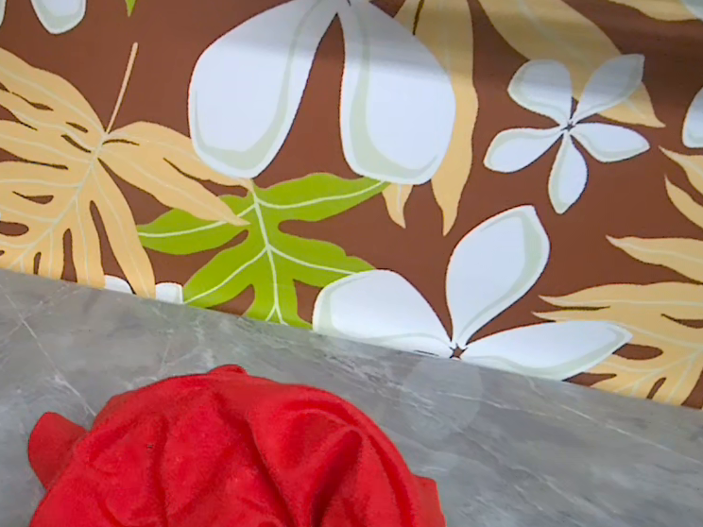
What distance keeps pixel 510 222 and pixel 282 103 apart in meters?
0.186

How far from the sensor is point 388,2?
47.5 centimetres

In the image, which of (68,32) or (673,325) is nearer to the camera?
(68,32)

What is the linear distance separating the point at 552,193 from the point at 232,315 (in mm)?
237

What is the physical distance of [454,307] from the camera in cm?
56.0

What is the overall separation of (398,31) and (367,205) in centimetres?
11.1

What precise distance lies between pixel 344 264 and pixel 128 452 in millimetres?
324

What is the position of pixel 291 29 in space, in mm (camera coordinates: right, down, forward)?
(-46, -149, 472)

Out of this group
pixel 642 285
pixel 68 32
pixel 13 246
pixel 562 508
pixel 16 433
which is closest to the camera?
pixel 16 433

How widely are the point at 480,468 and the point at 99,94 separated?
355 mm

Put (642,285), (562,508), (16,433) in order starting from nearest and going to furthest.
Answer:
1. (16,433)
2. (562,508)
3. (642,285)

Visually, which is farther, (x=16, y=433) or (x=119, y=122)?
(x=119, y=122)

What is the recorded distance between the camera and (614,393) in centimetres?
54.7

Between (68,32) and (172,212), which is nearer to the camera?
(68,32)

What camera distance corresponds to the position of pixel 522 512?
0.387 m

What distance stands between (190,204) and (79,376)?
0.593ft

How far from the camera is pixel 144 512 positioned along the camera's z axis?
221 mm

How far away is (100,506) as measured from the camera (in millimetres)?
219

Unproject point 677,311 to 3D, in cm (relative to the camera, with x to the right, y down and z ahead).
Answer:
(22.3, 3.9, 57.5)

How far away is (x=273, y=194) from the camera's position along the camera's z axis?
1.679 feet

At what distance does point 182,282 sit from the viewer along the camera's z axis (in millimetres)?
529

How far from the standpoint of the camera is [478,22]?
1.596 ft

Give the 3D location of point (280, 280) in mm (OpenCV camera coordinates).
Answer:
(-59, 12, 538)
